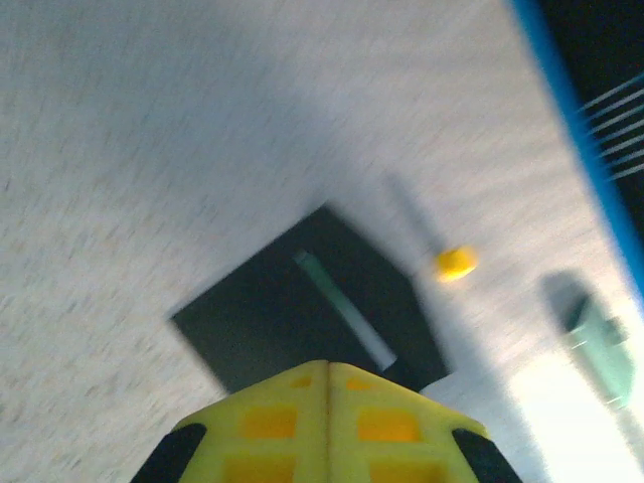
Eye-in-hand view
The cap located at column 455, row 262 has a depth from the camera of 35.7 cm.
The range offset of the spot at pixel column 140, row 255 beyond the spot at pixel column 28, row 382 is 4.2 cm.
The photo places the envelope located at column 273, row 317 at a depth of 29.2 cm.
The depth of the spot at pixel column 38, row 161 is 25.1 cm.
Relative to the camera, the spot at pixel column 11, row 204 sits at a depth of 23.9 cm.
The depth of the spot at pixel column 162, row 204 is 27.8 cm.
